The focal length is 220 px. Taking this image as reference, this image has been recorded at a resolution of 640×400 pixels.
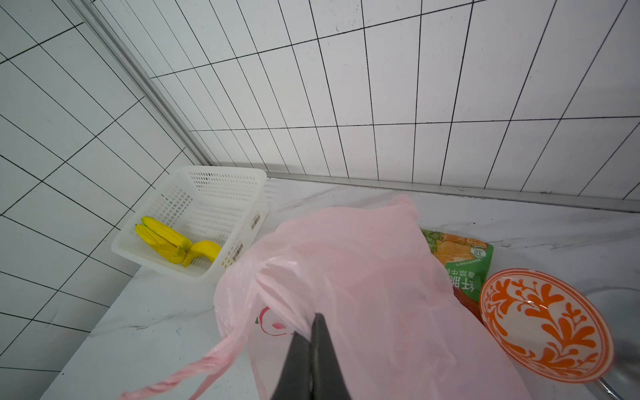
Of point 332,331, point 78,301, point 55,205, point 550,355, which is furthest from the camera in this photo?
point 78,301

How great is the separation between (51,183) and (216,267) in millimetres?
422

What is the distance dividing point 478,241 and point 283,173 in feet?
1.646

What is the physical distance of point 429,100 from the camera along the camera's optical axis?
382 mm

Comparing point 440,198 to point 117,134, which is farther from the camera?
point 117,134

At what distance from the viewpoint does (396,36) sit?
1.101ft

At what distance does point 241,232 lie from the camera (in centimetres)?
48.3

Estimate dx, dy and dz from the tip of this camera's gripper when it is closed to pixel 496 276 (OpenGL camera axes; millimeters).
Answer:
(249, -45, -204)

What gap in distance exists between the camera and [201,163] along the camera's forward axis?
0.802 metres

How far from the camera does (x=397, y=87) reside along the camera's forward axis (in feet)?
1.266

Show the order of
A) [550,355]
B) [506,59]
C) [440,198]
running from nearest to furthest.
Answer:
[550,355] < [506,59] < [440,198]

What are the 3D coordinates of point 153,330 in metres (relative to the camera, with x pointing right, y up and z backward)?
(-0.340, -0.263, -0.482)

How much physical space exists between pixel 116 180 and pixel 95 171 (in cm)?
4.6

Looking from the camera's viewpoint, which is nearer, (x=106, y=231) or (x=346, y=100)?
(x=346, y=100)

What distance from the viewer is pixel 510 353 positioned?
258 mm

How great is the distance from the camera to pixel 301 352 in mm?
72

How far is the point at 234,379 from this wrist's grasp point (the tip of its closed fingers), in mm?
386

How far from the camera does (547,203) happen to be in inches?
15.52

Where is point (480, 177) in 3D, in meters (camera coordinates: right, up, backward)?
(0.339, 0.041, -0.445)

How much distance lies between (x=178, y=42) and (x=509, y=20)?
593 mm

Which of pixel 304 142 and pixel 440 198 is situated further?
pixel 304 142

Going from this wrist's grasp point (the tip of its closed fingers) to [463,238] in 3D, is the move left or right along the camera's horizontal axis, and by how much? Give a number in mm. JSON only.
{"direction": "right", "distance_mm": 257}

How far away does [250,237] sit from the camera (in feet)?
1.734

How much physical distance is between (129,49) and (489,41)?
76.4 centimetres

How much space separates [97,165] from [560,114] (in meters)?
0.920

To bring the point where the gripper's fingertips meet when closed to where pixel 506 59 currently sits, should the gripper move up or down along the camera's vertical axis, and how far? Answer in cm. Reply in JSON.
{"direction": "up", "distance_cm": 22.8}

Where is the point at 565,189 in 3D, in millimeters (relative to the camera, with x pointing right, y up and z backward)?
(448, 17, -394)
